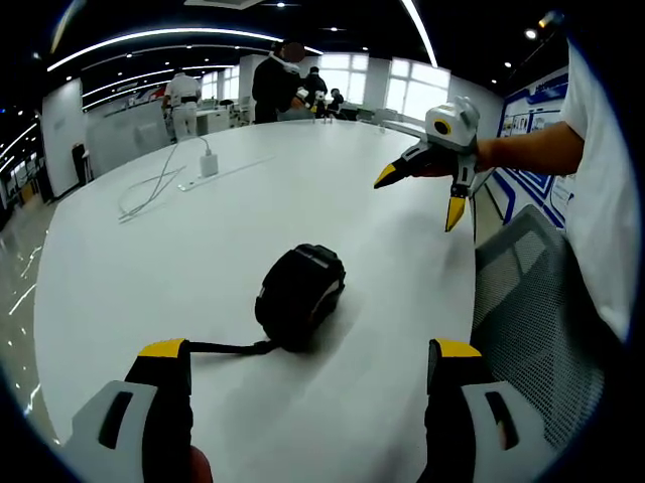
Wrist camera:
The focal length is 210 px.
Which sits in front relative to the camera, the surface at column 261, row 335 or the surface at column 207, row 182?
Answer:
surface at column 261, row 335
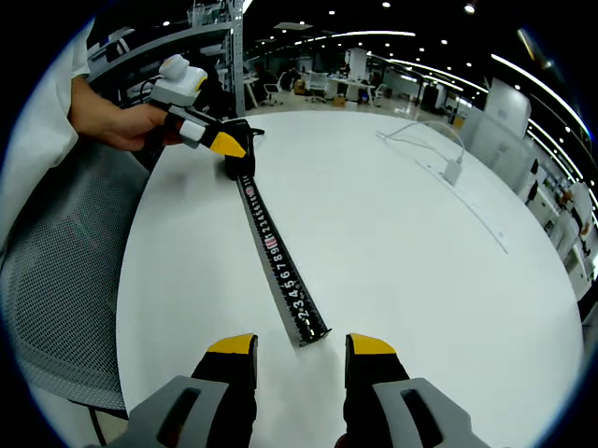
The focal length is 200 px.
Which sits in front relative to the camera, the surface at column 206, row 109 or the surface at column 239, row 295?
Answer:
surface at column 239, row 295
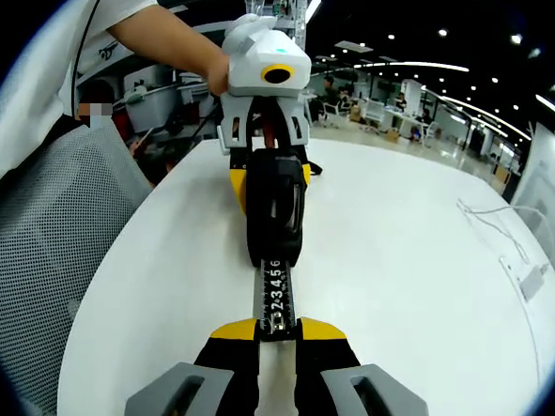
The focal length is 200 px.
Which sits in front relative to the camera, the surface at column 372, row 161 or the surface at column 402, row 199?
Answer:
surface at column 402, row 199
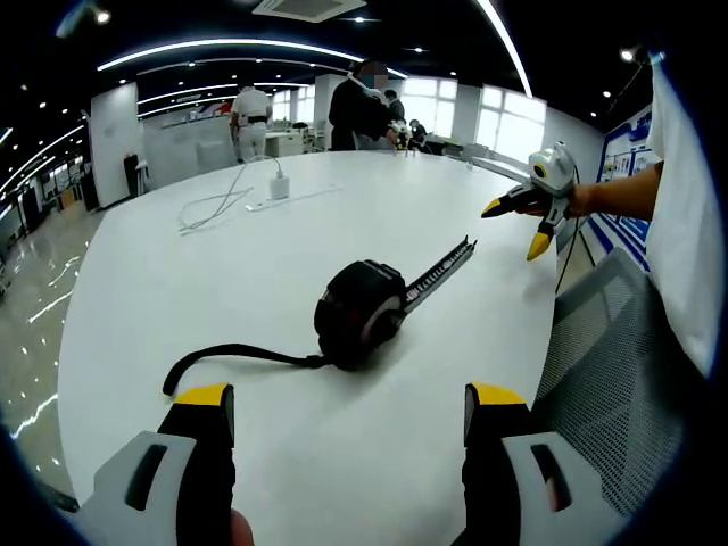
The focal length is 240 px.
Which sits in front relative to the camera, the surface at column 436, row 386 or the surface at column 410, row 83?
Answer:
surface at column 436, row 386
